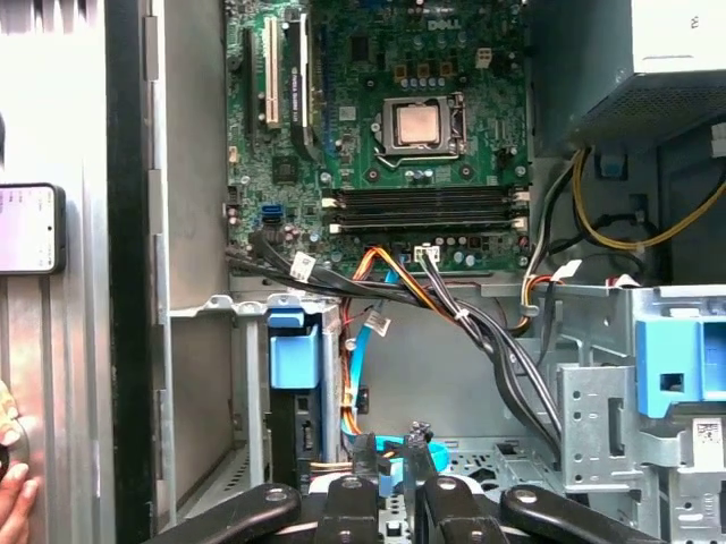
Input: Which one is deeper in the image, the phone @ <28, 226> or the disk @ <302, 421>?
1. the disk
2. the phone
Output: 2. the phone
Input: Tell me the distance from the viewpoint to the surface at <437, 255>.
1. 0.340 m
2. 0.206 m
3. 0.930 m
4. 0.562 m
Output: 1. 0.340 m
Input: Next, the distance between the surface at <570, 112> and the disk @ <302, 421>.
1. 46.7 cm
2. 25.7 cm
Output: 2. 25.7 cm
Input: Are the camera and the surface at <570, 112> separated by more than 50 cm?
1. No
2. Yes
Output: 1. No
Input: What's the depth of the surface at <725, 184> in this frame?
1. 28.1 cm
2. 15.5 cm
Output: 1. 28.1 cm
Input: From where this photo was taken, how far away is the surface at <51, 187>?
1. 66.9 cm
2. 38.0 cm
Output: 2. 38.0 cm
